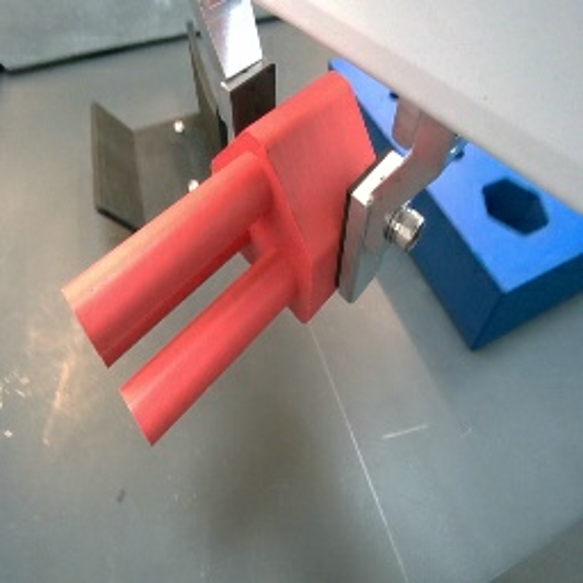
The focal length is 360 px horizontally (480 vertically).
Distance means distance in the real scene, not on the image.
Prompt: distance point <233, 433> and point <19, 190>
Response: Roughly 279mm in a straight line.

Prompt: Please tell me the depth of point <19, 190> as seen from the camera.
Response: Maybe 328mm.

Prompt: Please report the distance between the lens and point <203, 467>.
Response: Estimated at 207mm.

Prompt: which one is more distant point <401, 520> or point <17, 231>
Response: Point <17, 231> is further.

Prompt: Judge whether point <137, 524> lies more than 84mm away from the camera. Write 1 for yes and 0 for no.
Response: 1

